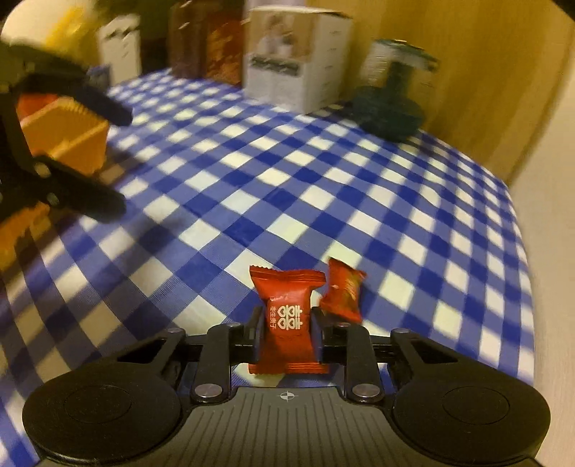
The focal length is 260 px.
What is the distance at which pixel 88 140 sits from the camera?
0.758 feet

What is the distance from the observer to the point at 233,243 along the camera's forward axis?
0.195 m

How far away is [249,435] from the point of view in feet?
0.142

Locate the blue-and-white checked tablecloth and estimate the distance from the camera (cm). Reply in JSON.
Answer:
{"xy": [251, 173], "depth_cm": 25.7}

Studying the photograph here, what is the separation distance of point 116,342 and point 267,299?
98 millimetres

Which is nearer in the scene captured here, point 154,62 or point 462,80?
point 462,80

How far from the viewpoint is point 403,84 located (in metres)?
0.328

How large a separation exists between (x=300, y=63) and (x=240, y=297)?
14.59 inches

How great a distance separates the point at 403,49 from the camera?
0.283 m

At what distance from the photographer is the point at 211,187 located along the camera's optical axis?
0.236m

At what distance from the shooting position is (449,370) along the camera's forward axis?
5.8cm

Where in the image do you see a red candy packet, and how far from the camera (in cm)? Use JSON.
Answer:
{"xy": [287, 323], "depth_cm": 12.8}

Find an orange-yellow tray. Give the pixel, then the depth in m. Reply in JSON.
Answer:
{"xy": [68, 137], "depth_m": 0.277}

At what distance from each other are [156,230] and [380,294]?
0.176 m

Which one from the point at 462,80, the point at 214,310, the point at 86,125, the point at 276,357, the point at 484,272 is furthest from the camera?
the point at 462,80

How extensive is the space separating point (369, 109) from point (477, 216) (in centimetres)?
22.9

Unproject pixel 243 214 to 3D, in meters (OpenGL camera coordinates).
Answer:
(-0.035, 0.028, -0.217)

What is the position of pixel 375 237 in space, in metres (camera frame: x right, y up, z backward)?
(0.076, 0.010, -0.220)

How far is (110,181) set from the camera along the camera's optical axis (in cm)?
22.9

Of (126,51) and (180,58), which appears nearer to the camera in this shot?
(180,58)
